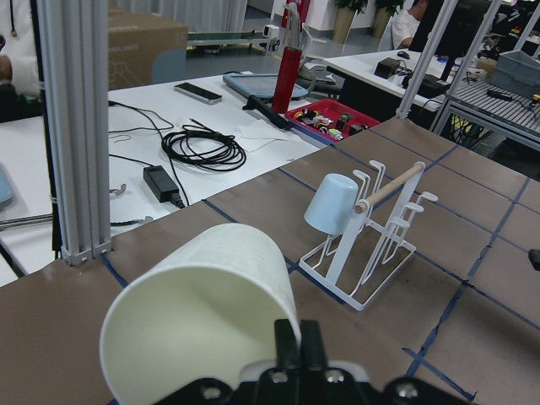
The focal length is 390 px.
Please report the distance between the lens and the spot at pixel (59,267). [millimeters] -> 578 mm
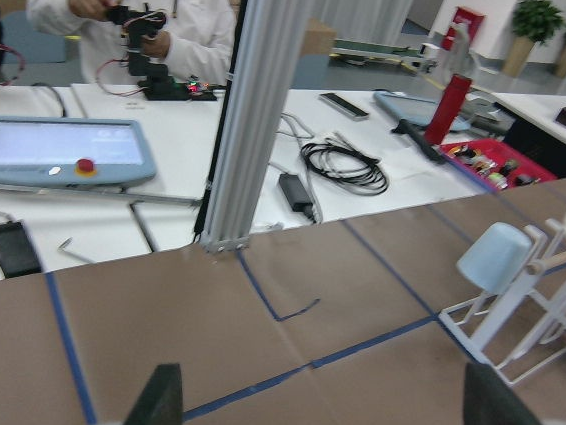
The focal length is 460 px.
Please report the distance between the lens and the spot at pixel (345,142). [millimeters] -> 1252 mm
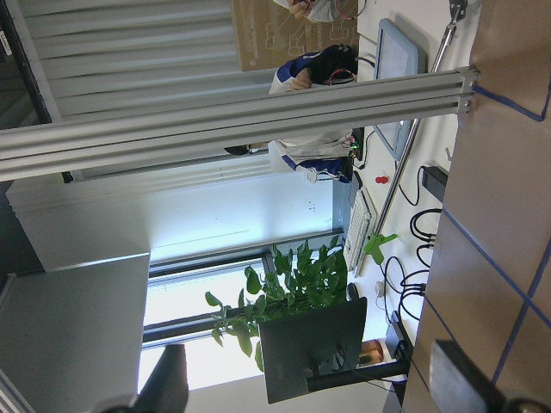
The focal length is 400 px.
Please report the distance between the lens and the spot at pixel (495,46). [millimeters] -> 553 mm
